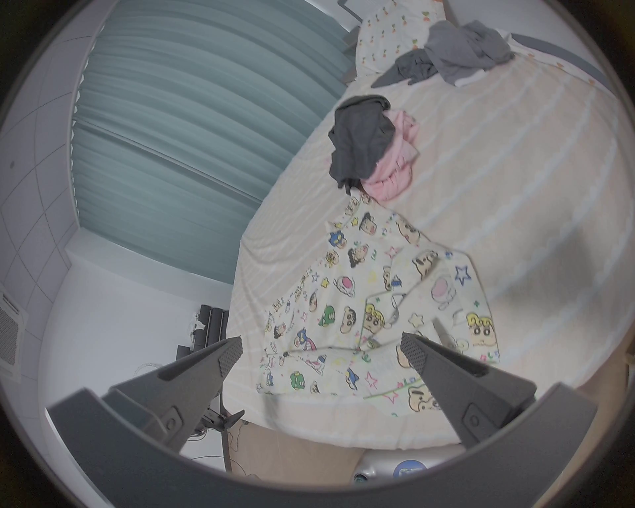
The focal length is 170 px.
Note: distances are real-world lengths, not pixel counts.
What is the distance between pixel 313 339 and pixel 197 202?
183.2cm

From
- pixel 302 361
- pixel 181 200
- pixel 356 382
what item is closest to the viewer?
pixel 356 382

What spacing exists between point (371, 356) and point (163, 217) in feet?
7.494

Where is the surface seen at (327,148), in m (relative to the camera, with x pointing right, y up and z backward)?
(0.048, 0.473, -0.693)

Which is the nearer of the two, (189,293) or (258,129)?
(258,129)

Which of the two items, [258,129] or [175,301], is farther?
[175,301]

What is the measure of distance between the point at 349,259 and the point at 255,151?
1.423 meters

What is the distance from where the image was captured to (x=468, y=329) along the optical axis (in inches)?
6.28

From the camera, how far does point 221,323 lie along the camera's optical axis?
2153mm

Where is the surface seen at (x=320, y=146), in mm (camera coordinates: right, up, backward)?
(18, 539, -776)

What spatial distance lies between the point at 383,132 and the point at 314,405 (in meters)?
0.594

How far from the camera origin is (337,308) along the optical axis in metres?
0.350

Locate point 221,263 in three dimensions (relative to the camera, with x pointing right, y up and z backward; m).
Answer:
(-1.331, -0.134, -2.198)

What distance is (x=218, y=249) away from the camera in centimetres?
200.9

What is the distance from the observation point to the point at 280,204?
37.17 inches

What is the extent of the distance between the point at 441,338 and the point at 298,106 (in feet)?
5.214

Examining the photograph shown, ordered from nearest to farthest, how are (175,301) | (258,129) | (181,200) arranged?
(258,129), (181,200), (175,301)

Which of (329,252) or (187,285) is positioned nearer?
(329,252)

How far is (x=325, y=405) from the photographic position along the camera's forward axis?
0.910ft

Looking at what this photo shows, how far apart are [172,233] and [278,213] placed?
1704 mm

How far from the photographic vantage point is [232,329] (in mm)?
921

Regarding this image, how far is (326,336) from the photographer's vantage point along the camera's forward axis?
1.110 ft

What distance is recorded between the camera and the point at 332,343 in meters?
0.316
